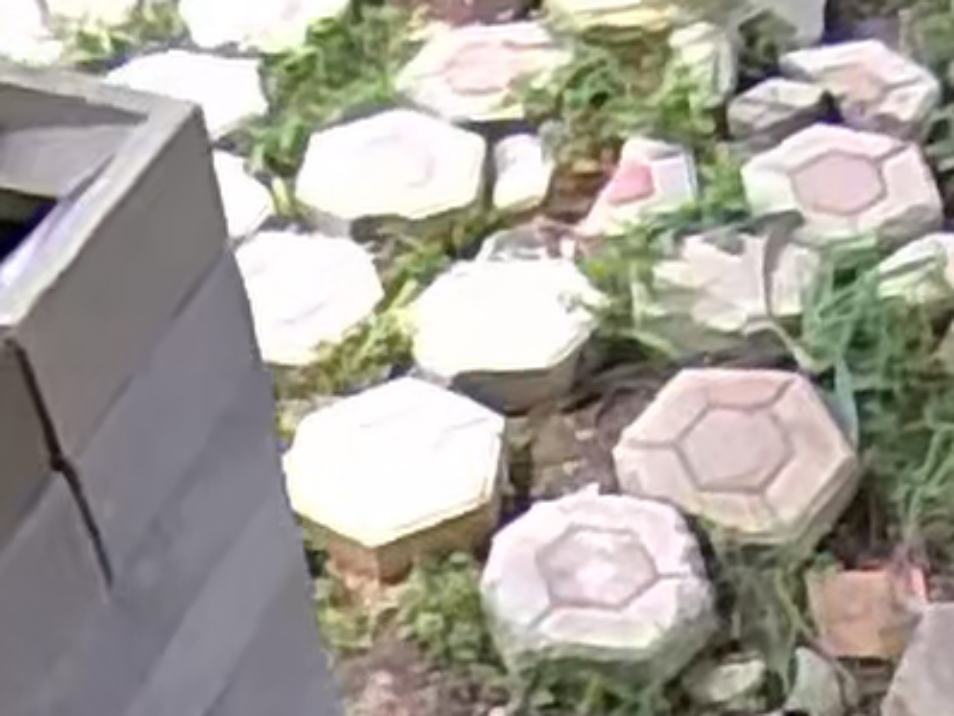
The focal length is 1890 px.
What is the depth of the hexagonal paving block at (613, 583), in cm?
168.0
